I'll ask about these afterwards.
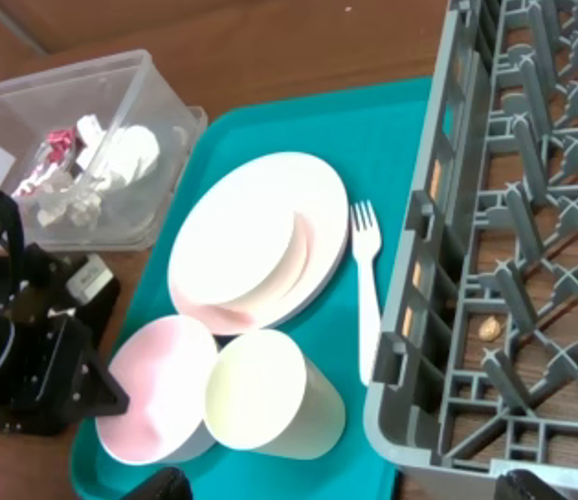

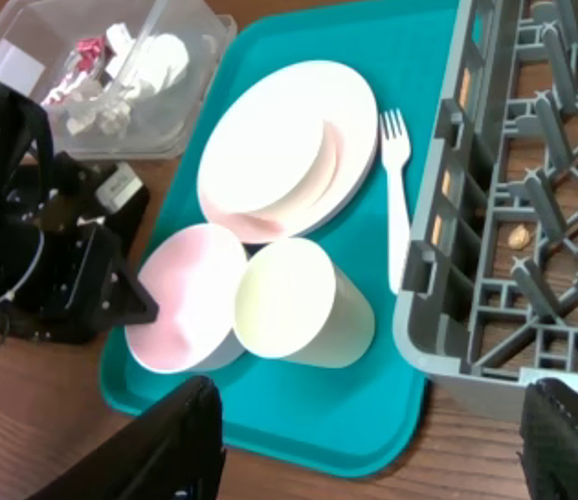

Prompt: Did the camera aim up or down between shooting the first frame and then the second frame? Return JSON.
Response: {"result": "down"}

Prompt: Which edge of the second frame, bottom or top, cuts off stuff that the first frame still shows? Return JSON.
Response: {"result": "top"}

